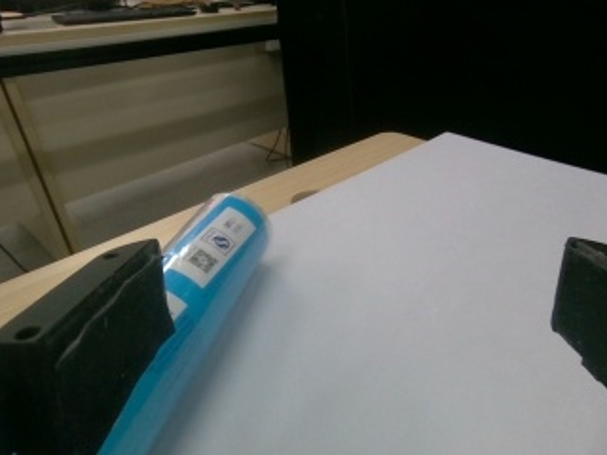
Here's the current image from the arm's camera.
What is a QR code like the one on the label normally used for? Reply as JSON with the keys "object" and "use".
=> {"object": "QR code", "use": "being scanned to read stored information"}
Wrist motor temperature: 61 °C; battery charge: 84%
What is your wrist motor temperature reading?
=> 61 °C
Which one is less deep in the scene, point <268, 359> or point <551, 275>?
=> point <268, 359>
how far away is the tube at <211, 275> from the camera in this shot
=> 24.7 cm
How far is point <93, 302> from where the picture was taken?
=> 6.8 cm
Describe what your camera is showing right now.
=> A blue cylinder with a printed label lies on a white surface on a wooden table, between two black gripper fingers, with another desk in the background.
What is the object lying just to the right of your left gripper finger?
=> It is a blue cylindrical container with a white printed label.
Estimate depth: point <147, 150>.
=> 152.2 cm
